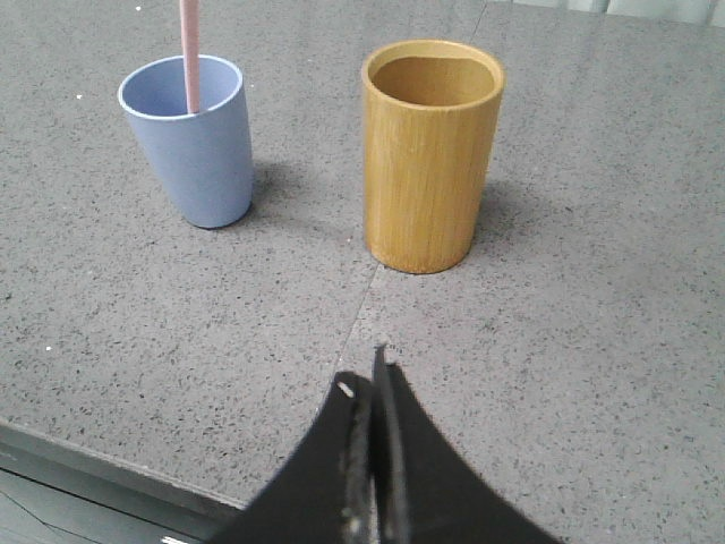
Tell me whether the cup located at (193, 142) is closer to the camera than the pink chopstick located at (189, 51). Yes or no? no
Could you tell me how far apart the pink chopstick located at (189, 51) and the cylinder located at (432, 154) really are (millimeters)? 141 millimeters
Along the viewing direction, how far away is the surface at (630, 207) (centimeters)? 43.2 centimeters
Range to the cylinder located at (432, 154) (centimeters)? 31.5 centimeters
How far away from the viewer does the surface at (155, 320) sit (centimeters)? 36.7 centimeters
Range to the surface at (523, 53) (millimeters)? 598 millimeters
